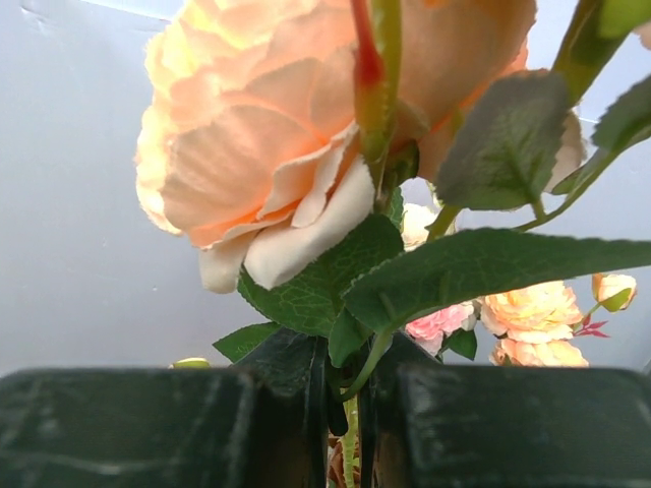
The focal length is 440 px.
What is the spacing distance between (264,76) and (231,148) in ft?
0.04

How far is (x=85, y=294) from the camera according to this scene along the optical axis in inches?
25.46

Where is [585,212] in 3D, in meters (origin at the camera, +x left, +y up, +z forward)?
(-0.306, 0.037, 0.496)

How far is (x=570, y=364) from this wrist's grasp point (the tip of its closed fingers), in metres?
0.24

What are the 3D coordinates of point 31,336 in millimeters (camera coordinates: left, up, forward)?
(452, -142, 701)

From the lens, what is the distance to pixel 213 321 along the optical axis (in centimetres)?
64.0

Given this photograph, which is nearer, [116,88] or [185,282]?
[116,88]

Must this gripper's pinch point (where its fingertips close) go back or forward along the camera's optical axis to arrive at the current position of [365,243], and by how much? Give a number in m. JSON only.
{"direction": "back", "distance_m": 0.062}

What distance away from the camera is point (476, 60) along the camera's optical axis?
7.3cm

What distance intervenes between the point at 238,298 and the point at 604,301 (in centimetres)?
44.6

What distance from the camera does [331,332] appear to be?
9.7 centimetres

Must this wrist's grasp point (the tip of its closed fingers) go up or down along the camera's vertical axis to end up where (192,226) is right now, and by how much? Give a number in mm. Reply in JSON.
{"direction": "up", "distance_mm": 20}

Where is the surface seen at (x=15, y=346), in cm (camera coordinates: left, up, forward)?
(48.6, -16.1, 71.7)

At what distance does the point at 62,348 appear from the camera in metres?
0.70

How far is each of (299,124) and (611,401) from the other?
0.185 ft

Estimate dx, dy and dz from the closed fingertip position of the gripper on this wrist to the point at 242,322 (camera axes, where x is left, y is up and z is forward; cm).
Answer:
(12.3, -9.5, 48.5)

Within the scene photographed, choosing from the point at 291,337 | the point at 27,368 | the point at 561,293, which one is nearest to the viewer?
the point at 291,337

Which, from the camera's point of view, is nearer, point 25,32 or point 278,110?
point 278,110

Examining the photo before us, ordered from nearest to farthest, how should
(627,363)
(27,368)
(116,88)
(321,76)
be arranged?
(321,76) < (116,88) < (627,363) < (27,368)

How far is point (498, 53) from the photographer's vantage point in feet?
0.24

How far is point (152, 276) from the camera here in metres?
0.62

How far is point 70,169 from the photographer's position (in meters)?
0.56

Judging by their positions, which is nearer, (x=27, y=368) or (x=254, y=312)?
(x=254, y=312)

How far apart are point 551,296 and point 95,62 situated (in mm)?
514

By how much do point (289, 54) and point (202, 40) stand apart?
0.050 ft

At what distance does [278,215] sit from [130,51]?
49.5 cm

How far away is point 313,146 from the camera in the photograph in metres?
0.07
